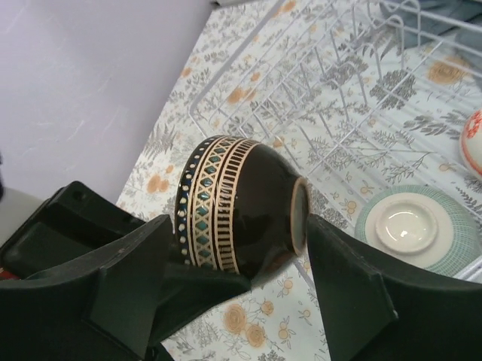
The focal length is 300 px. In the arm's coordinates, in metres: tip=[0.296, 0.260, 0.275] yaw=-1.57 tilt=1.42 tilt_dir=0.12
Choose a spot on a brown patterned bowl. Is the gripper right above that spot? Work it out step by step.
Brown patterned bowl: pixel (242, 213)
Spot straight below the gripper: (255, 229)
Gap right in the image ≈ -0.003 m
Gap up in the image ≈ 0.008 m
Image right, in the arm's axes = (cos(yaw), sin(yaw)) = (cos(-1.57), sin(-1.57)) = (0.001, -1.000)
Image up, in the arm's axes = (-sin(yaw), cos(yaw)) = (1.000, 0.001)
Move = gap right × image right + gap up × image up = -0.003 × (0.001, -1.000) + 0.008 × (1.000, 0.001) = (0.008, 0.003) m
New position = tip + move = (0.296, 0.260) + (0.008, 0.003) = (0.304, 0.263) m
Distance to move = √(0.008² + 0.003²) = 0.009 m
Lined up (within 0.02 m)? 0.009 < 0.02, so yes
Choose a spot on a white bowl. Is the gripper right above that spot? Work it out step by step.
White bowl: pixel (469, 134)
Spot straight below the gripper: (255, 229)
Gap right in the image ≈ 0.125 m
Gap up in the image ≈ 0.120 m
Image right, in the arm's axes = (cos(yaw), sin(yaw)) = (cos(-1.57), sin(-1.57)) = (0.001, -1.000)
Image up, in the arm's axes = (-sin(yaw), cos(yaw)) = (1.000, 0.001)
Move = gap right × image right + gap up × image up = 0.125 × (0.001, -1.000) + 0.120 × (1.000, 0.001) = (0.120, -0.125) m
New position = tip + move = (0.296, 0.260) + (0.120, -0.125) = (0.416, 0.135) m
Distance to move = √(0.120² + (-0.125)²) = 0.173 m
Lined up (within 0.02 m)? 0.173 ≥ 0.02, so no
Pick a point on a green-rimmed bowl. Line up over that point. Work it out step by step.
Green-rimmed bowl: pixel (454, 248)
Spot straight below the gripper: (255, 229)
Gap right in the image ≈ 0.083 m
Gap up in the image ≈ 0.016 m (measured in the arm's xy plane; from this camera angle, the point appears below the landing spot)
Image right, in the arm's axes = (cos(yaw), sin(yaw)) = (cos(-1.57), sin(-1.57)) = (0.001, -1.000)
Image up, in the arm's axes = (-sin(yaw), cos(yaw)) = (1.000, 0.001)
Move = gap right × image right + gap up × image up = 0.083 × (0.001, -1.000) + 0.016 × (1.000, 0.001) = (0.016, -0.083) m
New position = tip + move = (0.296, 0.260) + (0.016, -0.083) = (0.312, 0.177) m
Distance to move = √(0.016² + (-0.083)²) = 0.085 m
Lined up before the move (within 0.02 m)? 0.085 ≥ 0.02, so no
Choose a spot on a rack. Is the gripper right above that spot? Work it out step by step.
Rack: pixel (365, 112)
Spot straight below the gripper: (255, 229)
Gap right in the image ≈ 0.036 m
Gap up in the image ≈ 0.228 m
Image right, in the arm's axes = (cos(yaw), sin(yaw)) = (cos(-1.57), sin(-1.57)) = (0.001, -1.000)
Image up, in the arm's axes = (-sin(yaw), cos(yaw)) = (1.000, 0.001)
Move = gap right × image right + gap up × image up = 0.036 × (0.001, -1.000) + 0.228 × (1.000, 0.001) = (0.228, -0.036) m
New position = tip + move = (0.296, 0.260) + (0.228, -0.036) = (0.524, 0.224) m
Distance to move = √(0.228² + (-0.036)²) = 0.231 m
Lined up (within 0.02 m)? 0.231 ≥ 0.02, so no
